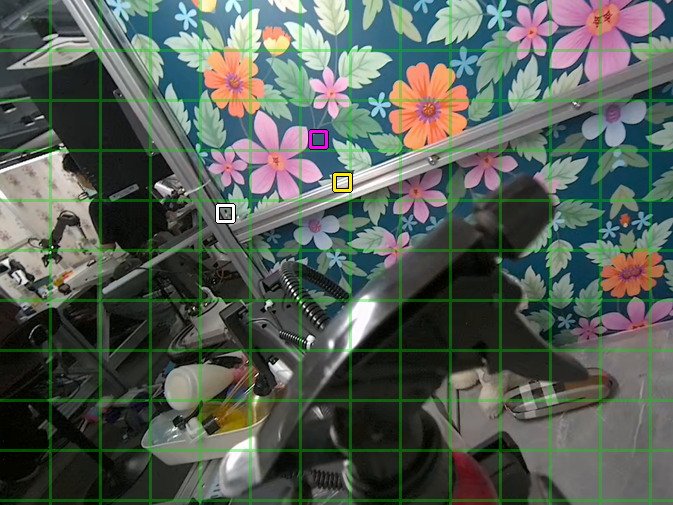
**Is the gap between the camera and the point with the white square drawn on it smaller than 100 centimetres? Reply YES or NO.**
YES

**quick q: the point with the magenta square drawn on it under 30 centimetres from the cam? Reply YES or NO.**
NO

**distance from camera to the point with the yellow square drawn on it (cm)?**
63.2 centimetres

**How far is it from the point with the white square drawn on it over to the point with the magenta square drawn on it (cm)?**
20.5 centimetres

